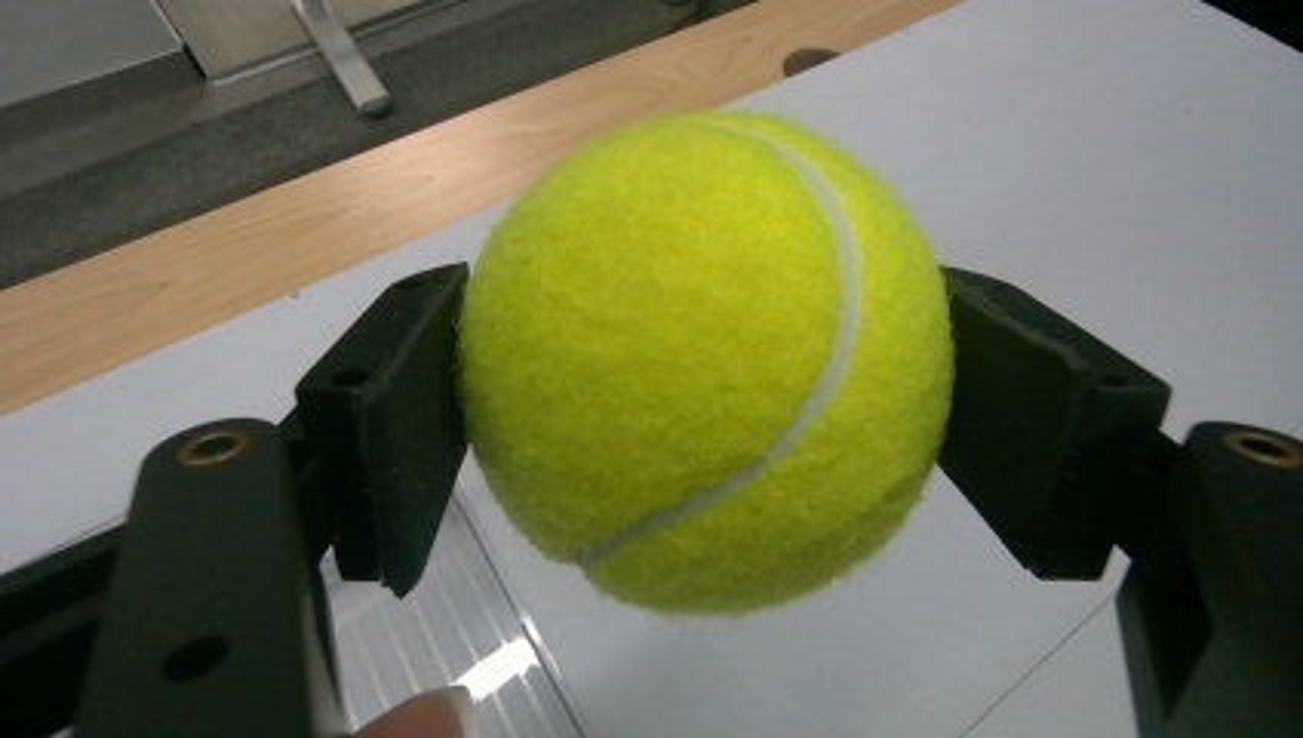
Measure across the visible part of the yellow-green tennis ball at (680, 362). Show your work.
Real size ≈ 6.7 cm
Endpoints: (462, 362), (951, 362)
Size in pixels = 951 - 462 = 489 px
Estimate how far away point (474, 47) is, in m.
1.556
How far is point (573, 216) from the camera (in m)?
0.085
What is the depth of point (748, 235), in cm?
7.9
